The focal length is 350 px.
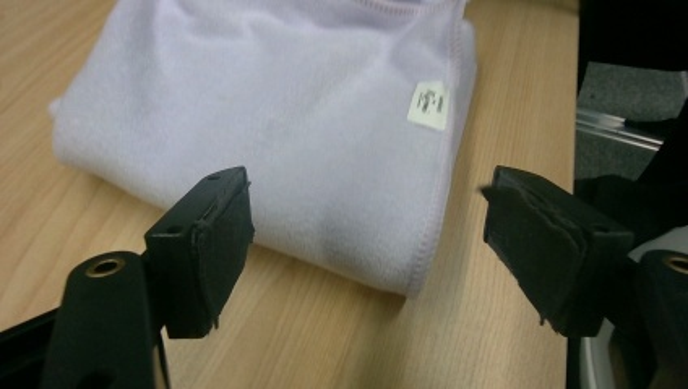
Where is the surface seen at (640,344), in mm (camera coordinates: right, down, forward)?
(54, 27, 64)

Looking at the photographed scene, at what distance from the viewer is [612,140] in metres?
1.030

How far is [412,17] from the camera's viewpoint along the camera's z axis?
0.229m

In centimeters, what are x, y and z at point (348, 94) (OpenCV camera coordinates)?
(0.2, -5.5, 19.5)

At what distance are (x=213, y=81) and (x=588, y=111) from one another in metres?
1.239

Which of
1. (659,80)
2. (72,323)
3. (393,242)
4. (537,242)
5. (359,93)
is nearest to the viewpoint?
(72,323)

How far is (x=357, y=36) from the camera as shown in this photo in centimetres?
22.2

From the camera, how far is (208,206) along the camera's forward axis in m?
0.079

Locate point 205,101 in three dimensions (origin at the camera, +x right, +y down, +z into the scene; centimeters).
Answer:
(-7.5, -5.1, 19.1)

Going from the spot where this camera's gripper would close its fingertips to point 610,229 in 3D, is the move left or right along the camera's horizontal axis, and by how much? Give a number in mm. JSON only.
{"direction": "right", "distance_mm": 43}

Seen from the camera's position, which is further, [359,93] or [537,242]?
[359,93]

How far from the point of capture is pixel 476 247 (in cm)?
17.2

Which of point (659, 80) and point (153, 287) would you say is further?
point (659, 80)

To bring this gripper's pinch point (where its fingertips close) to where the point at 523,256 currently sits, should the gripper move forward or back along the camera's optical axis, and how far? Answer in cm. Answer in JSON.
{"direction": "back", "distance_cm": 2.4}

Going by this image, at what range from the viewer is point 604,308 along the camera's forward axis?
0.073 meters

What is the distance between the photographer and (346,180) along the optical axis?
0.163 metres

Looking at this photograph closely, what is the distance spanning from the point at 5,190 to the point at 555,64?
0.344 metres

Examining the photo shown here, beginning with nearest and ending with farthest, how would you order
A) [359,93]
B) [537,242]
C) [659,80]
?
1. [537,242]
2. [359,93]
3. [659,80]

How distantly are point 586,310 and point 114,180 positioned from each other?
0.626 ft

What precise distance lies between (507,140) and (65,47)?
310 millimetres

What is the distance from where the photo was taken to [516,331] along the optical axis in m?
0.151

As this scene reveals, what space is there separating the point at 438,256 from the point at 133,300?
0.452 feet

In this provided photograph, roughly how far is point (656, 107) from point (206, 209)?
4.778ft

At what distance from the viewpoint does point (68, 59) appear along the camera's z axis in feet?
0.806

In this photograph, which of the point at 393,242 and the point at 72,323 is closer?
the point at 72,323

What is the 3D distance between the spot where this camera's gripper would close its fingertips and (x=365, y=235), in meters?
0.041

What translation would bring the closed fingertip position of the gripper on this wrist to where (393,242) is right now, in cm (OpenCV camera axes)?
(1.1, 1.8, 3.7)
